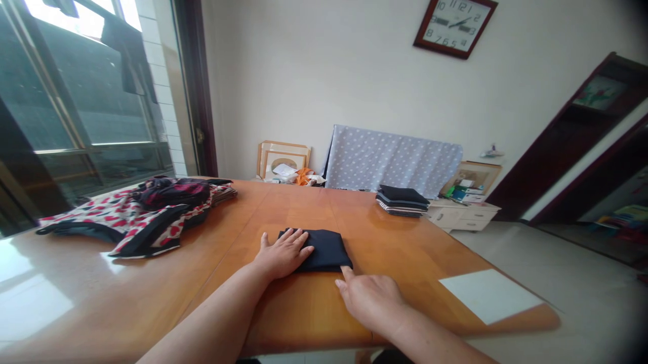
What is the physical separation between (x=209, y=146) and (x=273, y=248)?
1375mm

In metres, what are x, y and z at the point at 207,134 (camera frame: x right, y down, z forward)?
(-0.922, -0.539, 1.258)

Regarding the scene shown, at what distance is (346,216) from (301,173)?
0.934 meters

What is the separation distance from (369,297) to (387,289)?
1.40 inches

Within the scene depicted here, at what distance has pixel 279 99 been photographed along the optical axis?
1459mm

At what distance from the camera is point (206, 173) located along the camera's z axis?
1394mm

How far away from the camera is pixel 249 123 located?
1.537m

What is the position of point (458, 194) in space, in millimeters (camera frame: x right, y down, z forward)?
(1606, 131, 1952)

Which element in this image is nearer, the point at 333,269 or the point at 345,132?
the point at 333,269

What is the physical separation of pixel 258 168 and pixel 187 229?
4.216ft

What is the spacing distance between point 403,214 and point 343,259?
46.6cm

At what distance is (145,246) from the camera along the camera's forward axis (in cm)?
35.8

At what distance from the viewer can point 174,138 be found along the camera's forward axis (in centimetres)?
125.0

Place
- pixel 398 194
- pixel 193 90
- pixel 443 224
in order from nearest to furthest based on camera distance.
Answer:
pixel 398 194, pixel 193 90, pixel 443 224

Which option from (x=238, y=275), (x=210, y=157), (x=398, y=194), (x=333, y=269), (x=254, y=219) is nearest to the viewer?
(x=238, y=275)

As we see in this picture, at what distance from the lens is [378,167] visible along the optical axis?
154.7 centimetres

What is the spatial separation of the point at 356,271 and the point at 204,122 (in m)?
1.552

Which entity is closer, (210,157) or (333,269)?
(333,269)

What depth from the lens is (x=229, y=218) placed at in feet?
1.740

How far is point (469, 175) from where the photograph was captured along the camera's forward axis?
2478 millimetres

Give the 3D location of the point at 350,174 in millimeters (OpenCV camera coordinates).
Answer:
(243, -159, 1540)

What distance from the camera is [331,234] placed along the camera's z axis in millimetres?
463
